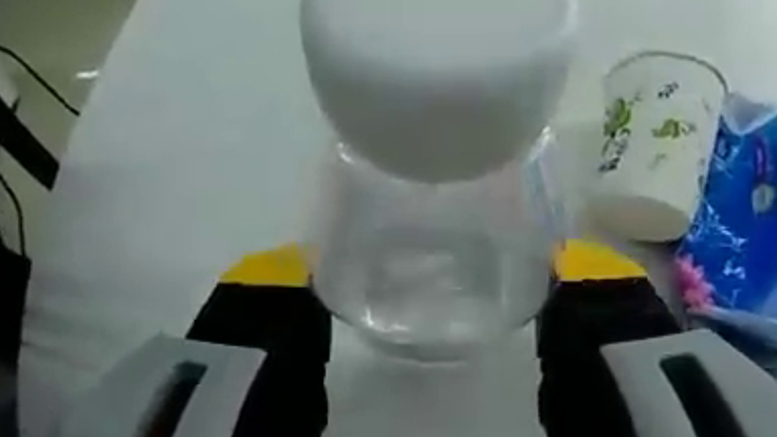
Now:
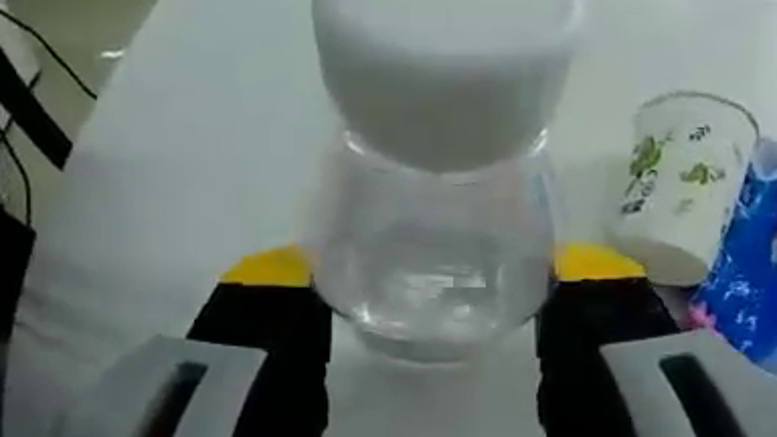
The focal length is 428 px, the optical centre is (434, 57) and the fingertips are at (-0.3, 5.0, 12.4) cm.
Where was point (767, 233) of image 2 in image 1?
[747, 184]
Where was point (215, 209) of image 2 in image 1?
[205, 209]
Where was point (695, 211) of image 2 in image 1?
[669, 164]
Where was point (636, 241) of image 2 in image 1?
[615, 199]
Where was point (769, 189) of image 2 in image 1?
[745, 142]
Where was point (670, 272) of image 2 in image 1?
[652, 227]
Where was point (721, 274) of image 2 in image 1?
[703, 225]
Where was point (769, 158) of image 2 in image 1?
[741, 112]
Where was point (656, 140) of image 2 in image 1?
[626, 101]
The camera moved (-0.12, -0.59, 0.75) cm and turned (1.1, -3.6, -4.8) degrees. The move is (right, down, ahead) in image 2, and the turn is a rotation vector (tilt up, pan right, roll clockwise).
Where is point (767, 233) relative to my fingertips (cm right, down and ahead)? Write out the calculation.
In image 1: (747, 184)
Lens distortion: too large to triangulate
Depth by eye ≈ 15.8 cm
Right of the camera ≈ 17.4 cm
Down from the camera ≈ 9.2 cm
Offset = (right, down, depth) - fingertips = (17.4, 9.2, 15.8) - (-0.3, 5.0, 12.4) = (17.7, 4.2, 3.4) cm
Between the fingers? no
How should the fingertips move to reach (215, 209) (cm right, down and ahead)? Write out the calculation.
In image 1: (205, 209)
Lens distortion: too large to triangulate
Depth by eye ≈ 19.7 cm
Right of the camera ≈ -11.7 cm
Down from the camera ≈ 8.1 cm
Offset = (right, down, depth) - fingertips = (-11.7, 8.1, 19.7) - (-0.3, 5.0, 12.4) = (-11.4, 3.1, 7.3) cm
Between the fingers? no
